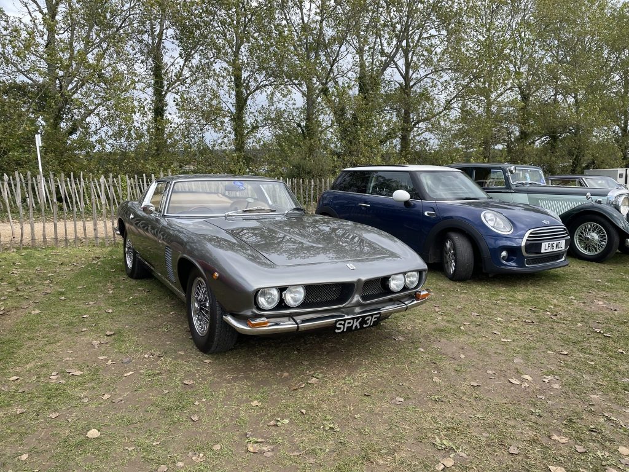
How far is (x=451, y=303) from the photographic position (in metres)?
5.16

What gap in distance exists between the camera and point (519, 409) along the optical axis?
2912 mm

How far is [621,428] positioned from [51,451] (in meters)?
3.55

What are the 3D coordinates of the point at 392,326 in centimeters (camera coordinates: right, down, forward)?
(82, 95, 440)

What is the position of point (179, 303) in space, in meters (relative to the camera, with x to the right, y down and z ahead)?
(-1.63, 0.81, 5.04)

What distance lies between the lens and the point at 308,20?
17922 millimetres

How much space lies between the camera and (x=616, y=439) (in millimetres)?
2596

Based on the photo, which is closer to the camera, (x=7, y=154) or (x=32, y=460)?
(x=32, y=460)

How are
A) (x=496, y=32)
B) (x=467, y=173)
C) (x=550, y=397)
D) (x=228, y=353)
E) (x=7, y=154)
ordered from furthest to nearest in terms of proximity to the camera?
(x=496, y=32), (x=7, y=154), (x=467, y=173), (x=228, y=353), (x=550, y=397)

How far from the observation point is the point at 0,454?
95.3 inches

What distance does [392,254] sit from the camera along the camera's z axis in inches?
147

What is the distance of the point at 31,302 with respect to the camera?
509 cm

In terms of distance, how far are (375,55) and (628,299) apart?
16446mm

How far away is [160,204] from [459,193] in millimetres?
4611

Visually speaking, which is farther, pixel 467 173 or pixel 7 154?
pixel 7 154

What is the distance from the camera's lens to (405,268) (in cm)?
352

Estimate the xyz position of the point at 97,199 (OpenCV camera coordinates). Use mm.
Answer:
(-7082, -1195, 13656)

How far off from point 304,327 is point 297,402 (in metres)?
0.53

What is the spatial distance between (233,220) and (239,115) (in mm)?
13880

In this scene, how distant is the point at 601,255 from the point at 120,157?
14.9 meters

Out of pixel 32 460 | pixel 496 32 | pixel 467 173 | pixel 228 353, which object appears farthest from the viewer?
pixel 496 32

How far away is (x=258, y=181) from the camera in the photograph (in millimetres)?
5133

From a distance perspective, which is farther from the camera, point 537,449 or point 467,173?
point 467,173
